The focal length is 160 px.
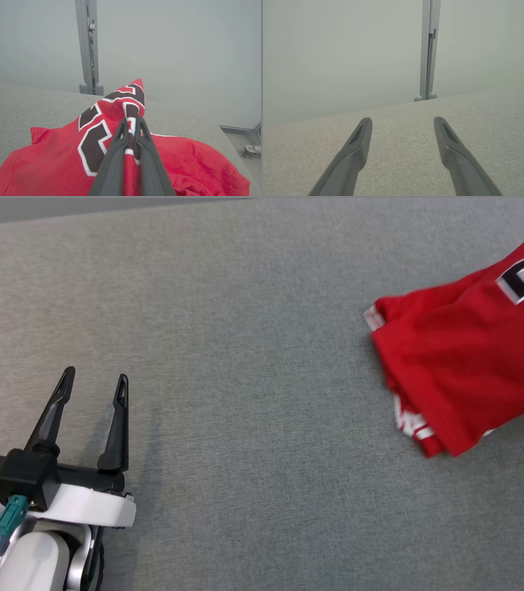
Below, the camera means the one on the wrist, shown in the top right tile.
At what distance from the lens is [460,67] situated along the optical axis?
69.6 centimetres

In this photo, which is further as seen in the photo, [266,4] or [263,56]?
[263,56]

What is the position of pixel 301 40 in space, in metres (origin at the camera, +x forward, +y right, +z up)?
(0.520, -0.285, 0.181)

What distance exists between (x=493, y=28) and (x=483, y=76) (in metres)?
0.216

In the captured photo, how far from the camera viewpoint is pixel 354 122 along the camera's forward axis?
31.3 centimetres

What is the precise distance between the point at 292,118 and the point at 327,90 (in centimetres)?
17.3

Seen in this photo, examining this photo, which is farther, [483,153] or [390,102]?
[390,102]

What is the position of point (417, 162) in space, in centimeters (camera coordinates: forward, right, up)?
(20.1, 3.2, -8.6)

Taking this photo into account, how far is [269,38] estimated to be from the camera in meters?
0.499

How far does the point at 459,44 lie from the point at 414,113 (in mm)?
475

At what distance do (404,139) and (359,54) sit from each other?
16.53 inches

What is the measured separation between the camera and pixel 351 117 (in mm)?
335

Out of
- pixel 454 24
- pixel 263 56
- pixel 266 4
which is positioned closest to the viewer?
pixel 266 4

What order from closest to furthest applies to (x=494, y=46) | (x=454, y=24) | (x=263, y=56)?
(x=263, y=56) < (x=454, y=24) < (x=494, y=46)

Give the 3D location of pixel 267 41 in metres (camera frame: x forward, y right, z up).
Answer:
(0.501, -0.379, 0.171)

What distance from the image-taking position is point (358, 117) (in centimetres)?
33.4

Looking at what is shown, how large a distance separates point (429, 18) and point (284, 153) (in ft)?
1.942

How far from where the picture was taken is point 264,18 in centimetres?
47.8

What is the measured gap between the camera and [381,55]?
1.950ft

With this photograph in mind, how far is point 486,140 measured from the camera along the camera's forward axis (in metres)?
0.228

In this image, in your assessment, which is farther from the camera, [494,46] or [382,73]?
[494,46]

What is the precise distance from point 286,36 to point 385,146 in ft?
1.612

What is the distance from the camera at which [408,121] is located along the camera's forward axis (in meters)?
0.297
